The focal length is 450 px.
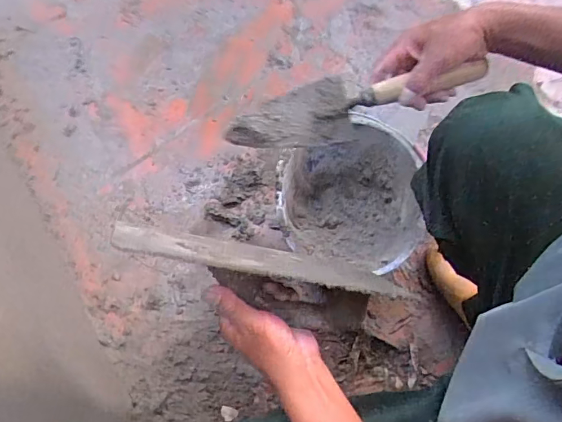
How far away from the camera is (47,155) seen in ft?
3.096

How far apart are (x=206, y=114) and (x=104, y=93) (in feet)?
0.798

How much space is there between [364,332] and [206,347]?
0.273 m

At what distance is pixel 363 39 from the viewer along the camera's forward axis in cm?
111.7

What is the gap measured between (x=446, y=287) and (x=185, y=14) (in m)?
0.908

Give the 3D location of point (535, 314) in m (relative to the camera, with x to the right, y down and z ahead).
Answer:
(0.186, 0.076, 0.331)

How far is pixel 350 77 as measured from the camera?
104.8 centimetres

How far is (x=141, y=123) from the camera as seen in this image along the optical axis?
3.255 feet

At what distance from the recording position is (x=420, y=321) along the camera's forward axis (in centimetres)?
78.3

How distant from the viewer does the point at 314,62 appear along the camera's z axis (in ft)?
3.615

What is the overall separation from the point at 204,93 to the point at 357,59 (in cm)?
38.3

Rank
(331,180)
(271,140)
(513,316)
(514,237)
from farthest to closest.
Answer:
(331,180) > (271,140) > (514,237) > (513,316)

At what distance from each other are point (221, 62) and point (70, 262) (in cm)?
57.5

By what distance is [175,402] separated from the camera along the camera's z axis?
0.751 metres

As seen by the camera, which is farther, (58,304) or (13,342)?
(58,304)

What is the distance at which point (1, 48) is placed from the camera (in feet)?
3.618

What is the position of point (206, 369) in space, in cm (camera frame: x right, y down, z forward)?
(-12.7, 26.9, 76.7)

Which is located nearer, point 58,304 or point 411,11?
point 58,304

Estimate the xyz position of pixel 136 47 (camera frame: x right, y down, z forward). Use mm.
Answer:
(-354, -402, 1111)

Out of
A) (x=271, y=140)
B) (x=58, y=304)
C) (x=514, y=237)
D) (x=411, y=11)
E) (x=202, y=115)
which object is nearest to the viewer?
(x=514, y=237)

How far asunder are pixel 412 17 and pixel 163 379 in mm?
982

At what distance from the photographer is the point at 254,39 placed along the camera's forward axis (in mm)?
1096

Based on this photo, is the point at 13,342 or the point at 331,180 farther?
the point at 331,180
